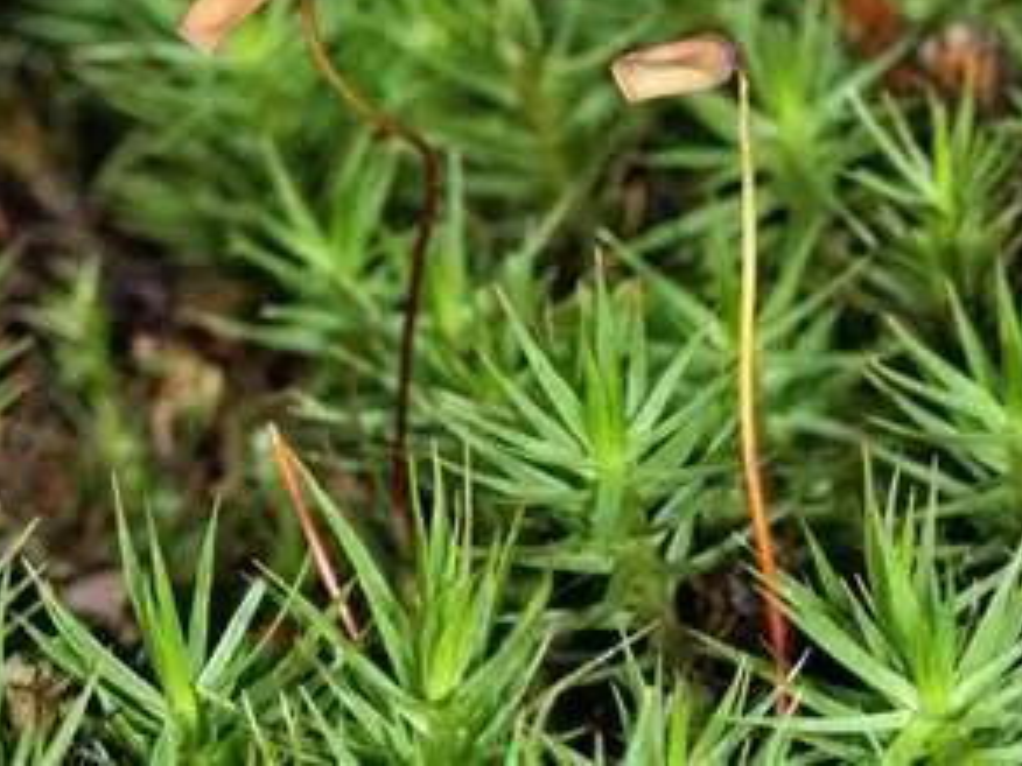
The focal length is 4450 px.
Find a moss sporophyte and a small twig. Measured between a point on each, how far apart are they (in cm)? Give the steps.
Moss sporophyte: at (215, 29), depth ≈ 18.9 cm
Small twig: at (309, 529), depth ≈ 19.5 cm
Gap across the image ≈ 2.2 cm
Depth gap = 19.5 − 18.9 = 0.6 cm
Distance = √(gap across the image² + depth gap²) = √(2.2² + 0.6²) = 2.3 cm
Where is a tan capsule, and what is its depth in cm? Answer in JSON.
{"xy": [677, 68], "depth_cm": 18.8}
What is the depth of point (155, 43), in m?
0.219
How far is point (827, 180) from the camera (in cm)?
20.6
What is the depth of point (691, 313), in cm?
19.9
